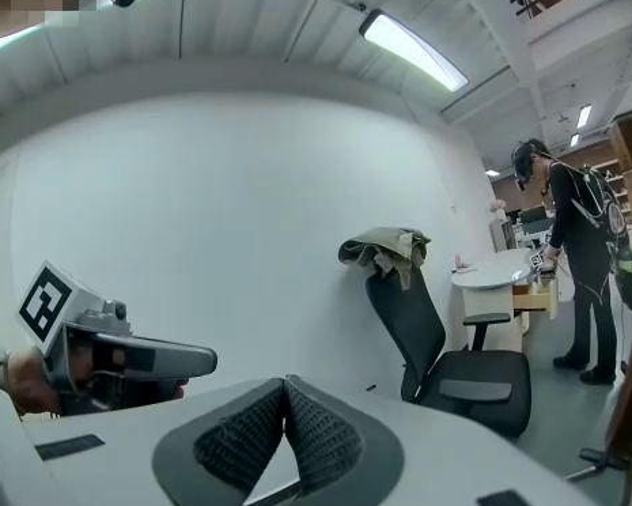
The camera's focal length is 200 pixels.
Estimate the distance from the camera to point x=133, y=295. I need it in millimeters.
Answer: 616mm
What's the as-the-crow-flies distance from point x=211, y=225 to point x=133, y=295 (millimeters)?
Answer: 449mm
Straight-line distance, point x=322, y=369 to point x=303, y=144 (millimeters)?
Answer: 1248mm
How far is point x=211, y=225 from where the picture was taken (millimeters)?
Answer: 828mm
Estimate the camera's range to point x=306, y=95. I need it in millimeters.
Answer: 1281mm
